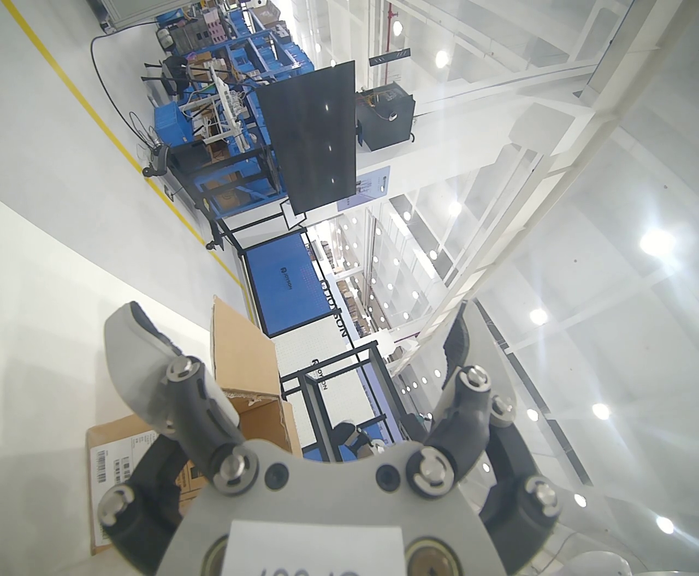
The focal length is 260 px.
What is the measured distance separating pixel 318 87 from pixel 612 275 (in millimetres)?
3698

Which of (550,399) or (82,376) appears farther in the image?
(550,399)

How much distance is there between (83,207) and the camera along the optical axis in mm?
1243

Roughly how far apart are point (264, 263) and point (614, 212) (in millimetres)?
4354

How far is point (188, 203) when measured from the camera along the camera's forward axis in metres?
2.73

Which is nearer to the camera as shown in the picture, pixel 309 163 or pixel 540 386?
pixel 309 163

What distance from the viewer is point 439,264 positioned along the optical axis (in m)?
5.31

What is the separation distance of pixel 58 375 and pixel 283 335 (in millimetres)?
3282

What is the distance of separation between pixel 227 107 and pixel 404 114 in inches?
74.74

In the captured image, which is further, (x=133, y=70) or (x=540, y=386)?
(x=540, y=386)

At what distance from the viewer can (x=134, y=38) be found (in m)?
2.65

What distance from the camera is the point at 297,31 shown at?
15.997 ft

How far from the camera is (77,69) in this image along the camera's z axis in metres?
1.48

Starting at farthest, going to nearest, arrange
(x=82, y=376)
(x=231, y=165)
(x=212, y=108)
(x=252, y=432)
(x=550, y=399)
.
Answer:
(x=550, y=399)
(x=212, y=108)
(x=231, y=165)
(x=252, y=432)
(x=82, y=376)

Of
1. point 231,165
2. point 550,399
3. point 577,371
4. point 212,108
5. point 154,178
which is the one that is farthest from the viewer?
point 550,399

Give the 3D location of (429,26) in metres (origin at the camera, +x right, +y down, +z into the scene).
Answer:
(1.258, -3.516, 3.196)

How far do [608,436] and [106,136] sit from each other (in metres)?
6.41

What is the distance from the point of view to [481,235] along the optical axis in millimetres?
4079

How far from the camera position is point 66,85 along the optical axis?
1330 millimetres

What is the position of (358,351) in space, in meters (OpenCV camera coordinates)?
(0.104, 0.251, 1.121)

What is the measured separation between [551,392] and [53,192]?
19.919 ft

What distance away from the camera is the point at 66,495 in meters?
0.23

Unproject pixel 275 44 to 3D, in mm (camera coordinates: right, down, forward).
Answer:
(-980, -4165, 4143)
